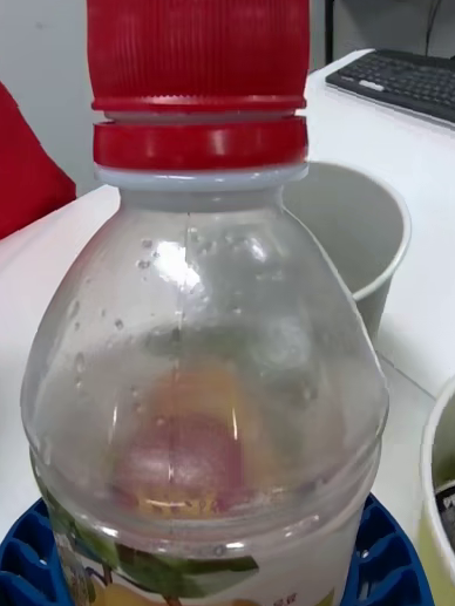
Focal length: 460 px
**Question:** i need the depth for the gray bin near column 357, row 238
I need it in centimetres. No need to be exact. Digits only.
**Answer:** 48

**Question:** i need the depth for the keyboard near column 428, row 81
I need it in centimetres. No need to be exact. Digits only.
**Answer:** 93

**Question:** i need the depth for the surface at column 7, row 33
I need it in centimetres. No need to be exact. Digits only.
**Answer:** 135

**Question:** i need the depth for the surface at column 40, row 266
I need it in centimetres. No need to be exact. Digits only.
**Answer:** 79

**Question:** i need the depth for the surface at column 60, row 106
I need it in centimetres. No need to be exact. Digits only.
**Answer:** 153

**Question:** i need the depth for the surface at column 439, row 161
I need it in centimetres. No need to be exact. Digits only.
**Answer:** 79

